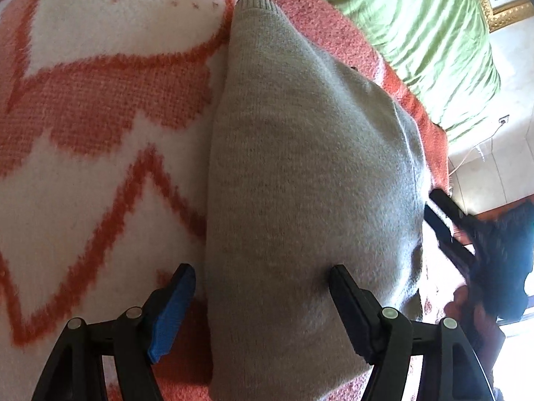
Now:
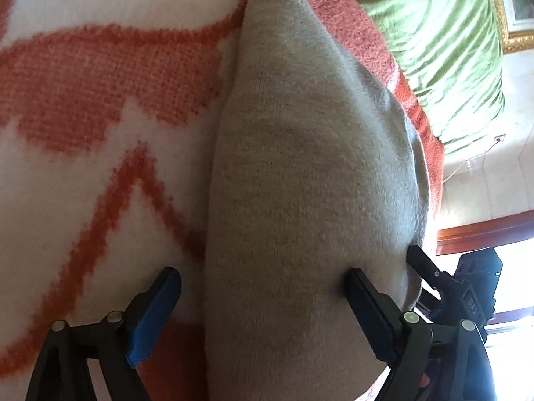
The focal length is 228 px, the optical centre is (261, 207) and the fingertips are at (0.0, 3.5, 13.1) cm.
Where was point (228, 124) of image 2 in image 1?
[219, 123]
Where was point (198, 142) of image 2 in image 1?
[196, 141]
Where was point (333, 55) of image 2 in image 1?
[308, 55]
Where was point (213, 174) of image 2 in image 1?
[210, 165]
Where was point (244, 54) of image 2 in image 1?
[229, 66]
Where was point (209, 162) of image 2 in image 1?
[206, 156]
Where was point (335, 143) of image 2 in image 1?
[309, 129]
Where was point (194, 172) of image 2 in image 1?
[194, 165]
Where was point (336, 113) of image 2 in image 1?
[312, 103]
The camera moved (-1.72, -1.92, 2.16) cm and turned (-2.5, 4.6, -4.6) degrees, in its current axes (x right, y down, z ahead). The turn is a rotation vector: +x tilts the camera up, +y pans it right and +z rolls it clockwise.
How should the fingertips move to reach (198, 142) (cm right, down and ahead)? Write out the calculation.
Same point in image 1: (196, 141)
Lens distortion: too large to triangulate
Depth by eye ≈ 11.7 cm
Right of the camera ≈ -3.5 cm
Down from the camera ≈ -3.5 cm
From the fingertips = (right, down, depth) − fingertips = (-3.5, -3.5, 11.7) − (0.0, 3.5, 13.1) = (-3.5, -7.0, -1.4) cm
Would closing now pinch that exact spot? no
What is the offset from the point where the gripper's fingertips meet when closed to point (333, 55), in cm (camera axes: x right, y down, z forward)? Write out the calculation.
Same point in image 1: (308, 55)
Lens distortion: too large to triangulate
Depth by eye ≈ 12.3 cm
Right of the camera ≈ 4.8 cm
Down from the camera ≈ -10.3 cm
From the fingertips = (right, down, depth) − fingertips = (4.8, -10.3, 12.3) − (0.0, 3.5, 13.1) = (4.8, -13.8, -0.8) cm
Would closing now pinch that exact spot? no
